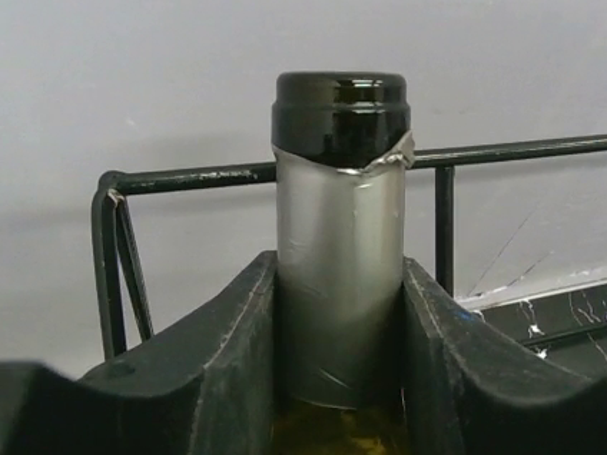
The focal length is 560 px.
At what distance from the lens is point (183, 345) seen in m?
0.087

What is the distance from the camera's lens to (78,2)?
0.134 m

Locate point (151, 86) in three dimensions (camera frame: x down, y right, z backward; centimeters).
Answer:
(-4.0, -4.3, -16.0)

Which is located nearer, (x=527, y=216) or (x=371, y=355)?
(x=371, y=355)

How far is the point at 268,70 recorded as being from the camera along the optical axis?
0.165 meters

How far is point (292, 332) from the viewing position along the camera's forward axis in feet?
0.382

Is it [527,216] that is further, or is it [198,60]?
[527,216]

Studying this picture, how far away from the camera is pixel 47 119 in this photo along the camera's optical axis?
162mm

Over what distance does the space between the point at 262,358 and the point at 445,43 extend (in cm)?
11.6

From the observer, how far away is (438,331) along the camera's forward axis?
0.300ft

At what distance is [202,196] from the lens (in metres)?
0.216

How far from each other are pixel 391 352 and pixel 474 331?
0.028 metres

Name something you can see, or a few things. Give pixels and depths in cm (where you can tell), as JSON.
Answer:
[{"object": "rack", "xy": [587, 148]}, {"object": "bottle", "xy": [340, 238], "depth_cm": 10.6}]

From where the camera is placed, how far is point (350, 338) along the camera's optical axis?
4.39 inches

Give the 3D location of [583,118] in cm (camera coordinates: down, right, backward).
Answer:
(-4.6, 11.7, -22.4)

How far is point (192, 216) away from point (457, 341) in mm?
154

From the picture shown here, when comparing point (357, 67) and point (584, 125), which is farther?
point (584, 125)

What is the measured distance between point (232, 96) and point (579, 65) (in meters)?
0.127
